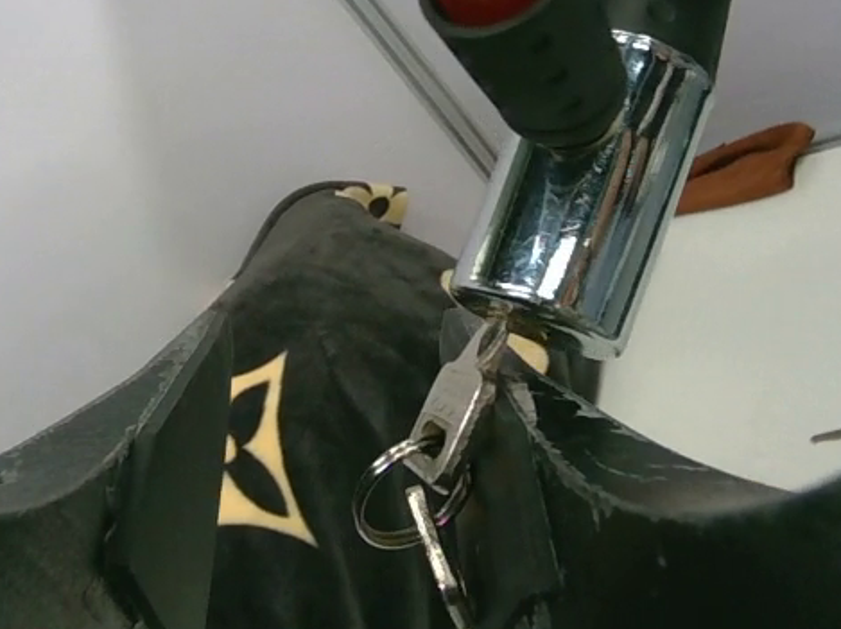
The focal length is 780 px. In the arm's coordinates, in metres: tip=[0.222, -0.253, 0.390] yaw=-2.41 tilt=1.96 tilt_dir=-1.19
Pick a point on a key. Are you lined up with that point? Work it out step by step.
Key: at (459, 396)
Going straight down, the gripper lands: below the picture
Gap right in the picture ~ 0.018 m
Gap up in the picture ~ -0.034 m, after correcting for the viewing angle (in raw pixels, the point is above the landing spot)
Picture right, in the arm's axes = (cos(yaw), sin(yaw)) = (cos(-2.41), sin(-2.41)) = (-0.744, -0.668)
Picture up, in the arm's axes = (-sin(yaw), cos(yaw)) = (0.668, -0.744)
Move = gap right * picture right + gap up * picture up = 0.018 * (-0.744, -0.668) + (-0.034) * (0.668, -0.744) = (-0.036, 0.013) m
Goal = tip + move = (0.222, -0.253) + (-0.036, 0.013) = (0.186, -0.240) m
Distance to move = sqrt((-0.036)**2 + 0.013**2) = 0.038 m
Lined up (within 0.02 m)? 0.038 >= 0.02, so no
